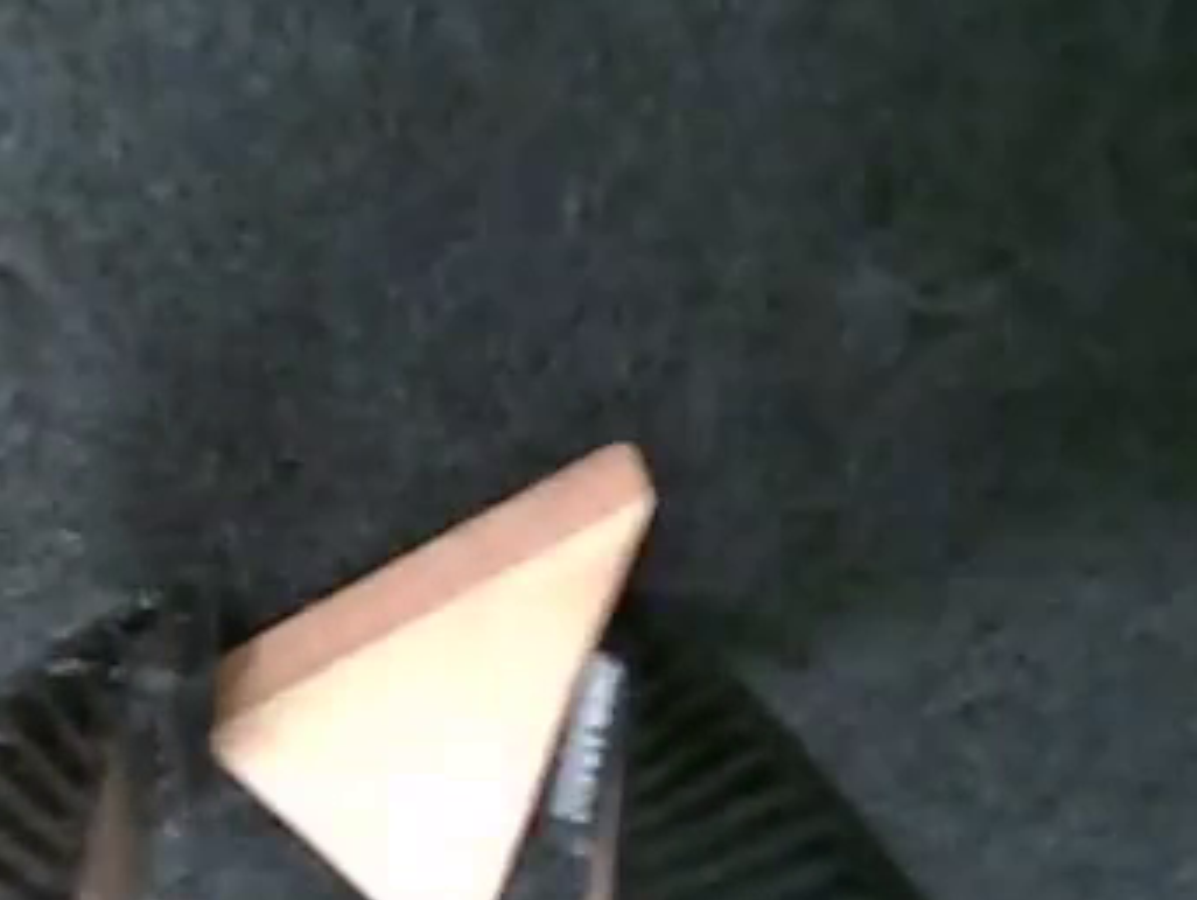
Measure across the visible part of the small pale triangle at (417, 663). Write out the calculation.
Physical size ≈ 2.1 cm
Opposite edges: (296, 615), (570, 724)
Size in the image = √((570 - 296)² + (724 - 615)²) = 295 px
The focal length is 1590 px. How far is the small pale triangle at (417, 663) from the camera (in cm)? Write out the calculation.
Distance from the camera = focal length × physical size / size in the image = 1590 × 2.1 / 295 = 11.3 cm
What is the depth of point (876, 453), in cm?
10.3
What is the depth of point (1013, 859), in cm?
12.4
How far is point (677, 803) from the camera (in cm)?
10.1
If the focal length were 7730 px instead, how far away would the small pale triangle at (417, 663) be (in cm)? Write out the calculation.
Distance from the camera = focal length × physical size / size in the image = 7730 × 2.1 / 295 = 55.0 cm
